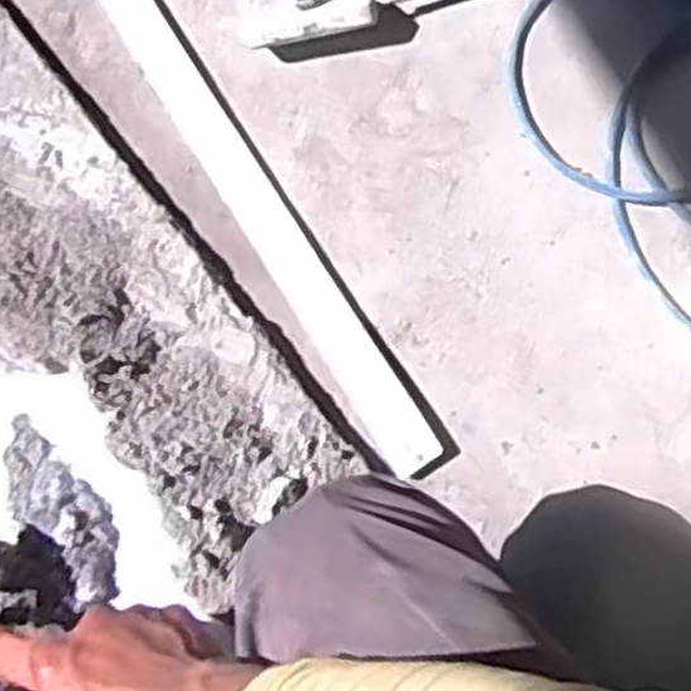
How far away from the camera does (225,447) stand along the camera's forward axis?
0.755 metres

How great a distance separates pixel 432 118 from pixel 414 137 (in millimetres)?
22

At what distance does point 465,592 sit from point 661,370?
306mm

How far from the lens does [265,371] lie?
782 mm

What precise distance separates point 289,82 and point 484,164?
181mm

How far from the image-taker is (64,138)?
0.829 metres

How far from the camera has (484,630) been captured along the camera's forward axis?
0.518m

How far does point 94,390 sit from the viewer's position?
751mm

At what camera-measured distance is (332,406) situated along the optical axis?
0.779 m

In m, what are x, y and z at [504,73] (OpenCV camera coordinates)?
(0.135, -0.231, 0.792)

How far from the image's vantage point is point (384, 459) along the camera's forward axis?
762mm

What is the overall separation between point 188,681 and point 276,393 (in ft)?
0.912

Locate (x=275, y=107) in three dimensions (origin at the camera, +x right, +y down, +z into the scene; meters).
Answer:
(-0.057, -0.202, 0.820)

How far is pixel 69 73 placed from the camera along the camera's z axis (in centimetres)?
85.2

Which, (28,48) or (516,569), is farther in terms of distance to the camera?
(28,48)

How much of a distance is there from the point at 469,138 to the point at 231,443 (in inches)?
12.06

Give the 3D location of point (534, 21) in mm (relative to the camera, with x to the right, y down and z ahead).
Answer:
(162, -278, 792)

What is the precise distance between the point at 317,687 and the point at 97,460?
33.2 cm

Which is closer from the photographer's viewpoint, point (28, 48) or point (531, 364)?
point (531, 364)

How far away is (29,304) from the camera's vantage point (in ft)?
2.518
